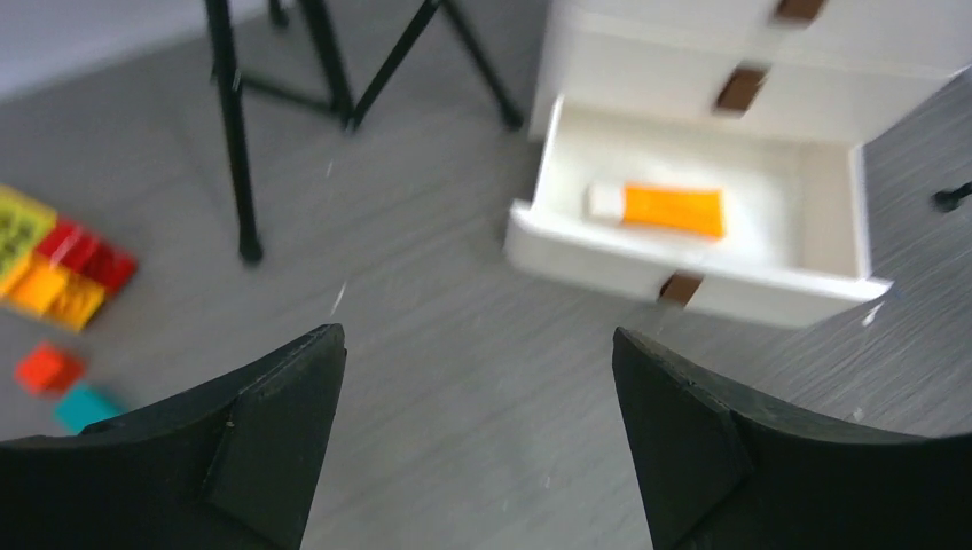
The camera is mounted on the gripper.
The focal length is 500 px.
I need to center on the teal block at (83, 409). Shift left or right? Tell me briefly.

Should be left.

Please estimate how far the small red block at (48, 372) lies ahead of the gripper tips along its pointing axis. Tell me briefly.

I'd say 8.9cm.

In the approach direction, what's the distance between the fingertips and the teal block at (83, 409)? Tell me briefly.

Estimated 6.5cm.

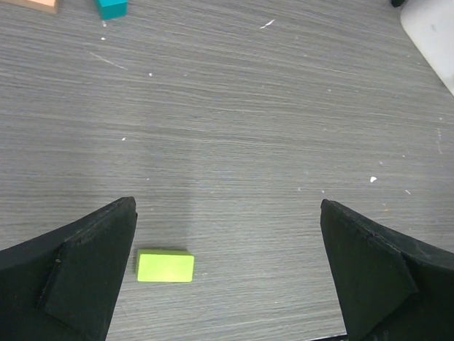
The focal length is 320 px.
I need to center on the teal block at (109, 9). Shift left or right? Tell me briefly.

Should be left.

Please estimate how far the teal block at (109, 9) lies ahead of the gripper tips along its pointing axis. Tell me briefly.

I'd say 22.4cm.

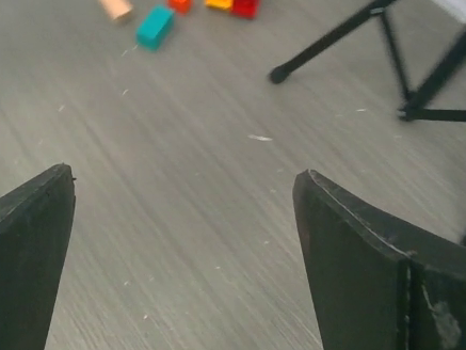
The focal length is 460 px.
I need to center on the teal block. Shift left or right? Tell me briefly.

Should be left.

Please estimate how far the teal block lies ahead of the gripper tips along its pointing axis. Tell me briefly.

I'd say 34.8cm.

